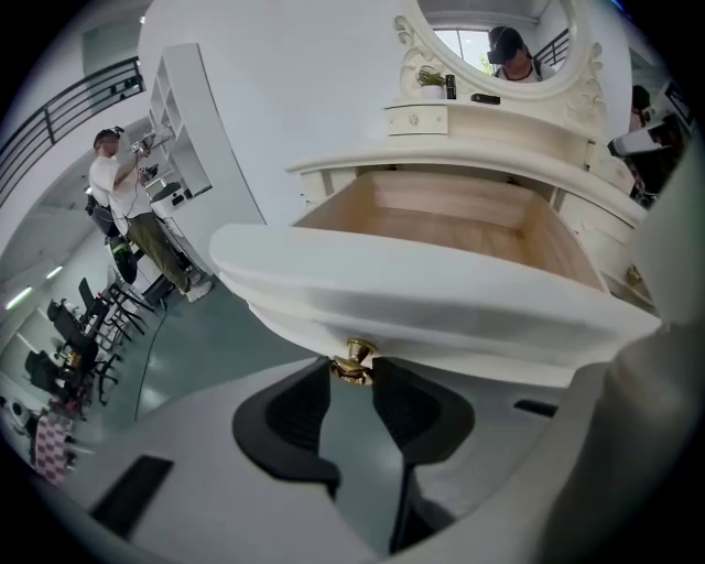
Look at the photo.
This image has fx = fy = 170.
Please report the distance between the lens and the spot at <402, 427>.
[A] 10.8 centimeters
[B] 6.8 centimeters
B
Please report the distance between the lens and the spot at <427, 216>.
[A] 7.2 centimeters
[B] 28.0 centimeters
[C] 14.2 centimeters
B
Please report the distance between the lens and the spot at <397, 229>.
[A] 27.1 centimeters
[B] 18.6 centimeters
A
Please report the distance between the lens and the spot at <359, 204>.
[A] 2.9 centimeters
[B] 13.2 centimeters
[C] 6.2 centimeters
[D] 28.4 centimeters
D
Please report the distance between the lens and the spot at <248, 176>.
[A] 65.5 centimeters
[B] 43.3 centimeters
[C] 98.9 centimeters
C
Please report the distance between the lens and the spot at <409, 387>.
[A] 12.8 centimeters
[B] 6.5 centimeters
B
